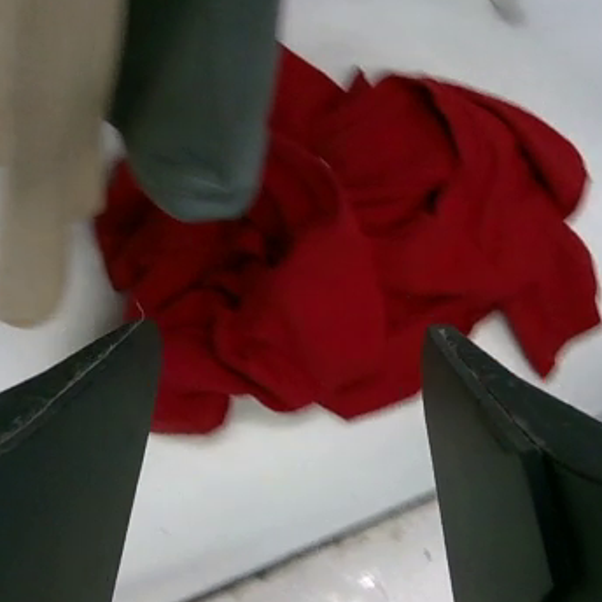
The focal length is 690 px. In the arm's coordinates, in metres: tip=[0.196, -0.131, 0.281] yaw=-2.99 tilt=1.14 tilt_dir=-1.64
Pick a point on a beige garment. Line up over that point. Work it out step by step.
Beige garment: at (0, 49)
Where the gripper would land: (96, 372)
Error right in the image ≈ -0.062 m
Error up in the image ≈ 0.059 m
Image right, in the arm's axes = (cos(yaw), sin(yaw)) = (cos(-2.99), sin(-2.99)) = (-0.989, -0.151)
Image up, in the arm's axes = (-sin(yaw), cos(yaw)) = (0.151, -0.989)
Move = error right × image right + error up × image up = -0.062 × (-0.989, -0.151) + 0.059 × (0.151, -0.989) = (0.070, -0.049) m
Goal = tip + move = (0.196, -0.131) + (0.070, -0.049) = (0.266, -0.180) m
Length of the move = √(0.070² + (-0.049)²) = 0.085 m
Lined up before the move (within 0.02 m)? 0.085 ≥ 0.02, so no
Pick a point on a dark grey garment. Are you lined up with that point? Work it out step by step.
Dark grey garment: at (191, 102)
Where the gripper would land: (96, 372)
Error right in the image ≈ -0.010 m, after correcting for the viewing angle (in raw pixels, the point is right of the landing spot)
Error up in the image ≈ 0.072 m
Image right, in the arm's axes = (cos(yaw), sin(yaw)) = (cos(-2.99), sin(-2.99)) = (-0.989, -0.151)
Image up, in the arm's axes = (-sin(yaw), cos(yaw)) = (0.151, -0.989)
Move = error right × image right + error up × image up = -0.010 × (-0.989, -0.151) + 0.072 × (0.151, -0.989) = (0.021, -0.070) m
Goal = tip + move = (0.196, -0.131) + (0.021, -0.070) = (0.217, -0.201) m
Length of the move = √(0.021² + (-0.070)²) = 0.073 m
Lined up (within 0.02 m)? 0.073 ≥ 0.02, so no
